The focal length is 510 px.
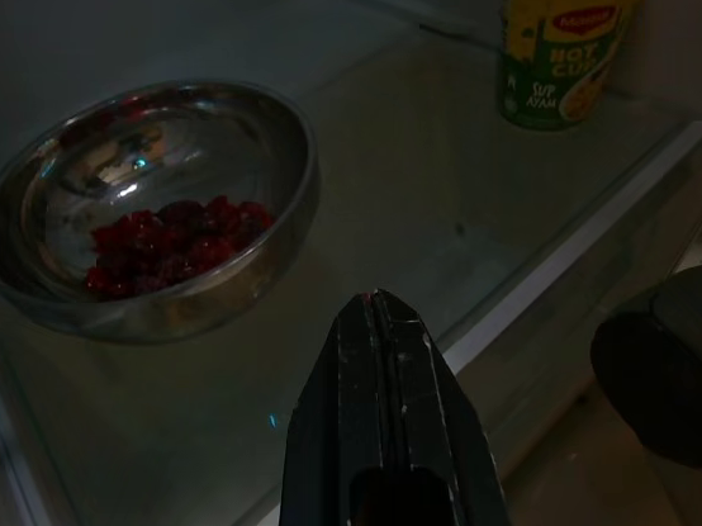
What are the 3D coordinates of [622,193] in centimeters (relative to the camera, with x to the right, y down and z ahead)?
(16.8, -4.3, 31.6)

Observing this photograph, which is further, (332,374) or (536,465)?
(536,465)

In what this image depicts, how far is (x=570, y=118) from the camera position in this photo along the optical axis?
0.346m

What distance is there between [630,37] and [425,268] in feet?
0.724

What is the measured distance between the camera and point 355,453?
2.62 inches

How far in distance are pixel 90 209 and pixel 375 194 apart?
0.178 metres

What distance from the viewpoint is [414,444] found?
6.8cm

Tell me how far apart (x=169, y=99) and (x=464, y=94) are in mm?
227

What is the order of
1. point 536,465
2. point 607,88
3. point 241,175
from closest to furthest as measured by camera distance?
point 241,175, point 607,88, point 536,465

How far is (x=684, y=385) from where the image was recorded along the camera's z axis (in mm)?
248

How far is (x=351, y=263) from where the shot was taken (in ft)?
1.025

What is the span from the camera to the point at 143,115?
0.298 meters

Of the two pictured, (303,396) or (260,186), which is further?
(260,186)

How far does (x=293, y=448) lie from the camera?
74mm

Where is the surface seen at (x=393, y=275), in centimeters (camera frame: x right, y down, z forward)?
(2.5, 0.7, 30.5)

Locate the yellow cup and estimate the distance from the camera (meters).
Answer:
(567, 36), 0.292 meters

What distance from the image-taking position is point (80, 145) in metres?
0.286

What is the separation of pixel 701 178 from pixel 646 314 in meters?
0.177
